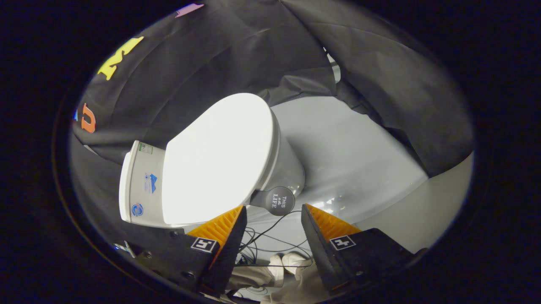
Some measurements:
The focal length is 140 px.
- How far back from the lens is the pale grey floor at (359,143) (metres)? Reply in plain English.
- Looking through the camera, the pale grey floor at (359,143) is about 0.551 m away.
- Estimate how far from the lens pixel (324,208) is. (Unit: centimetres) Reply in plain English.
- The distance between the lens and pixel (324,208) is 48.8 cm.
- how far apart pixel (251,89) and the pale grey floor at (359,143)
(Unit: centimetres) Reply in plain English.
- Straight-line distance, pixel (251,89) to the pale grey floor at (359,143): 84.1 cm.
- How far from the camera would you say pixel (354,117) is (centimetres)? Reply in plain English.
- The depth of pixel (354,117) is 62.1 cm.
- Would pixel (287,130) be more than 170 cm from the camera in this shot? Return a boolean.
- False
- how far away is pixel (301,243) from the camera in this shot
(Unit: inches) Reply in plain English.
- In camera coordinates, pixel (301,243) has a depth of 17.5 in.
